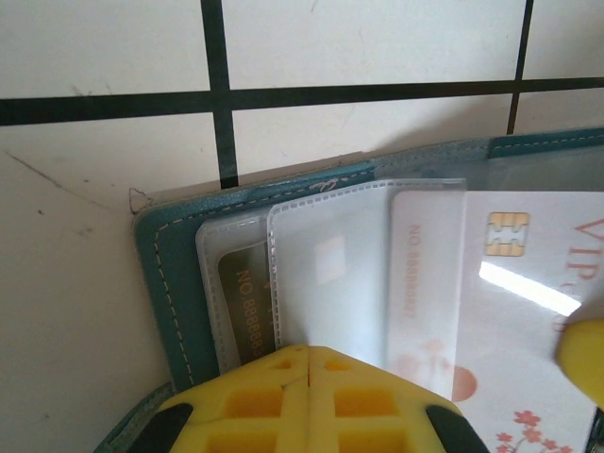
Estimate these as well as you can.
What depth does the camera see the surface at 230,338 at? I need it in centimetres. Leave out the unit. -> 8.0
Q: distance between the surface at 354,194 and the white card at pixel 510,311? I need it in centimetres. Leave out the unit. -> 4.9
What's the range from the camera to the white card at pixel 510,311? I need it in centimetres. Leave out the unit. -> 9.2
